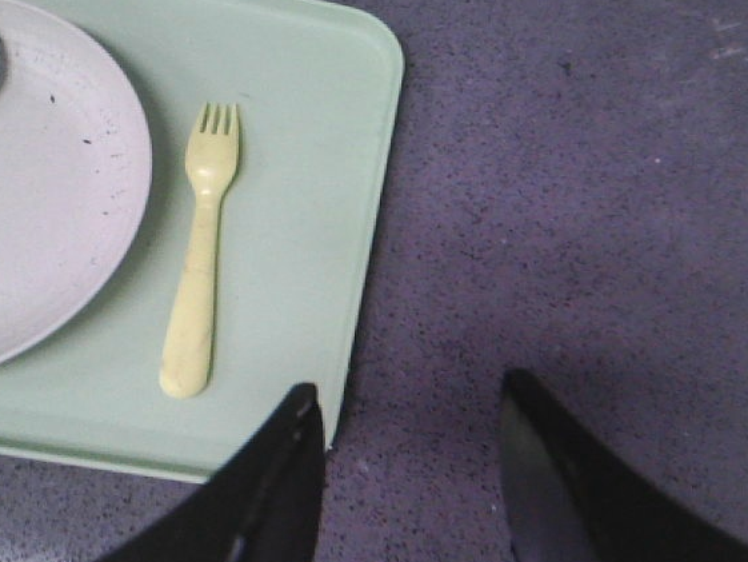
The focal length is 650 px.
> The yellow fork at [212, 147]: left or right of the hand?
left
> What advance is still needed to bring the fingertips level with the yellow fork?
24.8 centimetres
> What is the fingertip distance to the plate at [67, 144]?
29.8 centimetres
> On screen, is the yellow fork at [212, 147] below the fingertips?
no
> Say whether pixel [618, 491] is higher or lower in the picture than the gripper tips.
lower
